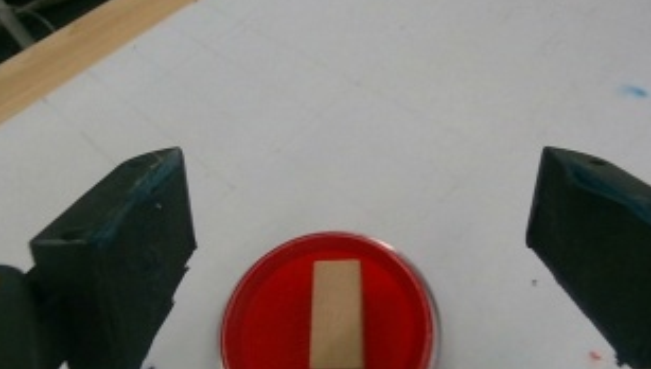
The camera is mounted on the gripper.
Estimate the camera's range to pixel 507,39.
Estimated at 25.9cm.
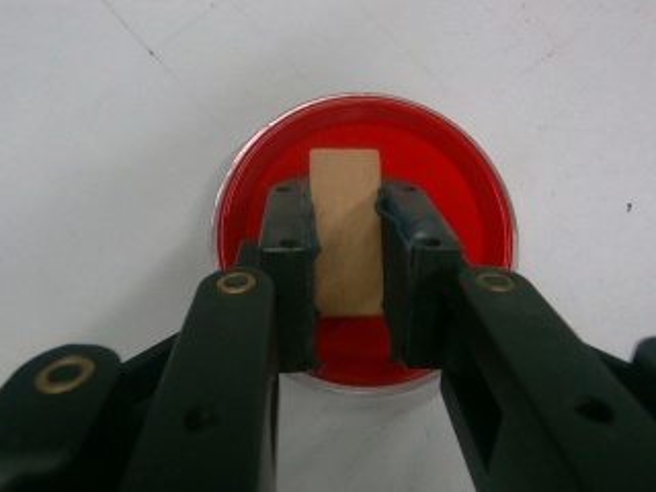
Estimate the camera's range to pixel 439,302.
Estimated at 8.4cm.
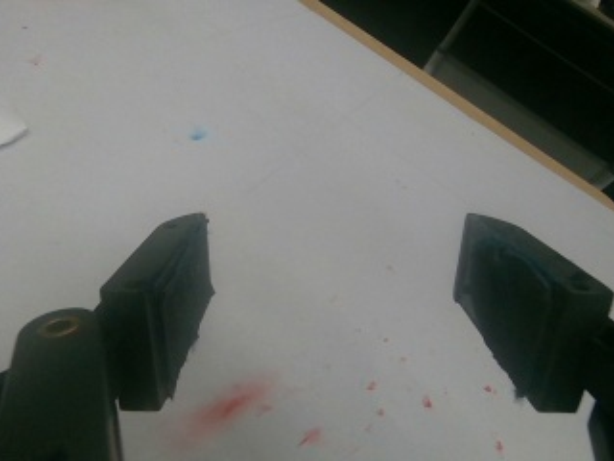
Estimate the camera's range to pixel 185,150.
Estimated at 22.3cm.
